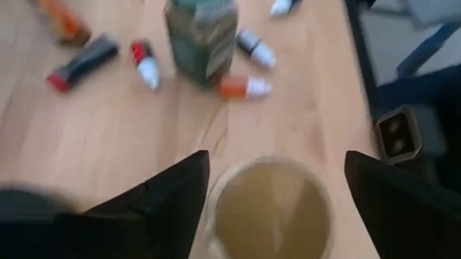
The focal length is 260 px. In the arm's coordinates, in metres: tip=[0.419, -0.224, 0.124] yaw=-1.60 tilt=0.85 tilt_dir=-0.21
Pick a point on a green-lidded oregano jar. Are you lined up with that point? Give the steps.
Green-lidded oregano jar: at (200, 24)
Where the gripper would land if lowered straight down: (271, 173)
Error right in the picture ≈ -0.043 m
Error up in the picture ≈ 0.102 m
Picture right, in the arm's axes = (cos(yaw), sin(yaw)) = (cos(-1.60), sin(-1.60)) = (-0.029, -1.000)
Picture up, in the arm's axes = (-sin(yaw), cos(yaw)) = (1.000, -0.029)
Move = error right · picture right + error up · picture up = -0.043 · (-0.029, -1.000) + 0.102 · (1.000, -0.029) = (0.103, 0.040) m
New position = tip + move = (0.419, -0.224) + (0.103, 0.040) = (0.522, -0.184) m
Length of the move = √(0.103² + 0.040²) = 0.110 m
Lined up (within 0.02 m)? 0.110 ≥ 0.02, so no
